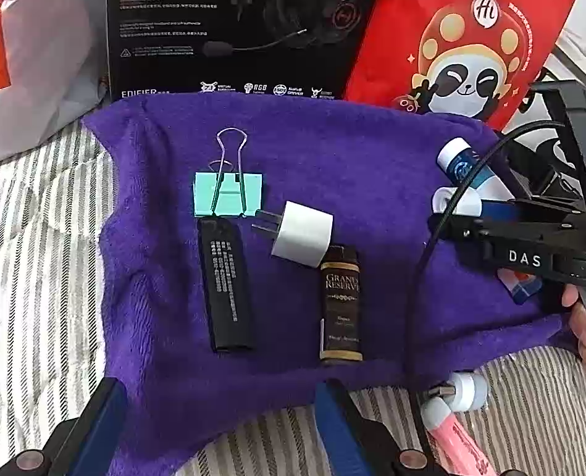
Between the spot at pixel (427, 79) and the spot at pixel (25, 37), the one that lies farther from the camera is the spot at pixel (427, 79).
Along the camera's viewing axis, the spot at pixel (399, 238) is 26.3 centimetres out.
The spot at pixel (181, 349) appears at a camera distance of 15.5 centimetres.
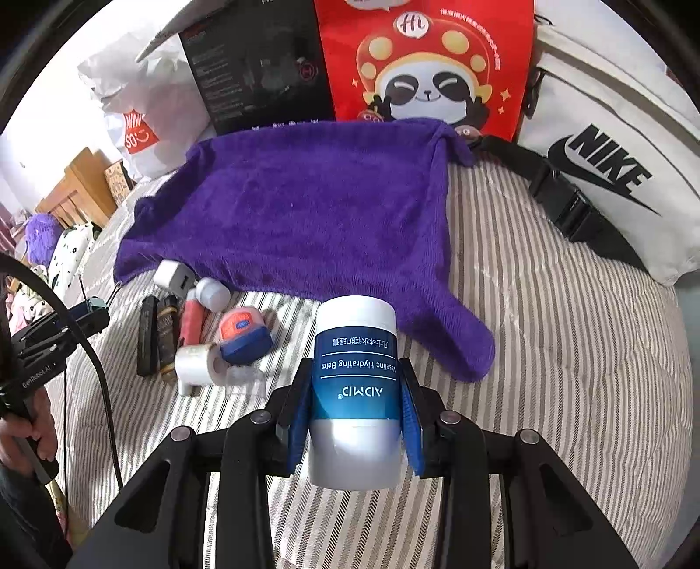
Between the spot at pixel (383, 487) and the spot at pixel (207, 198), the one that lies farther from the camera is the spot at pixel (207, 198).
Along the camera's viewing axis, the spot at pixel (350, 155) is 27.2 centimetres out.
The spot at pixel (388, 93) appears at a camera distance of 23.7 centimetres.
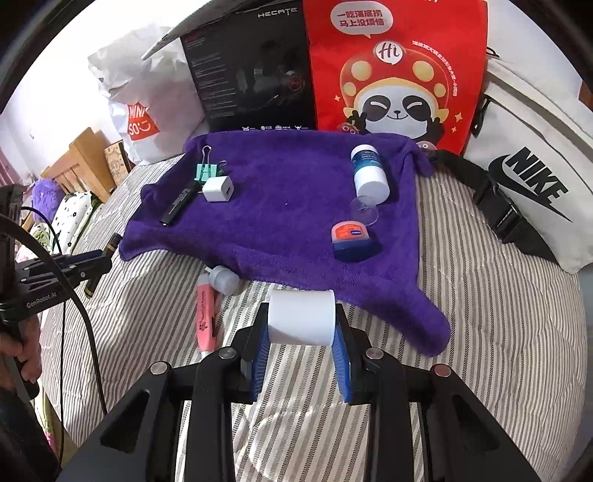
Between the spot at pixel (386, 195) and the spot at pixel (175, 105), the one that lies farther from the camera is the spot at pixel (175, 105).
Along the camera's viewing axis, the spot at pixel (130, 366) is 16.9 centimetres out.
The spot at pixel (130, 252) appears at a camera distance of 25.1 centimetres.
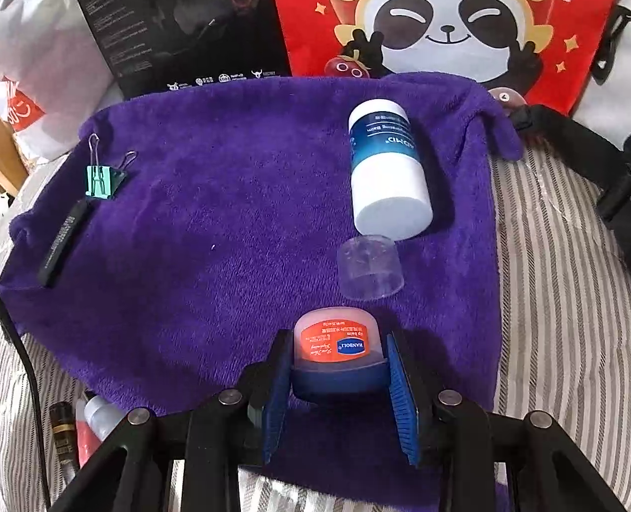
Between the spot at pixel (593, 381) and the spot at pixel (308, 121), the one that lies farther from the camera is the spot at pixel (308, 121).
Along the camera's viewing axis, the spot at pixel (307, 169) is 18.0 centimetres out.
The spot at pixel (478, 374) appears at a camera distance of 8.5 centimetres.
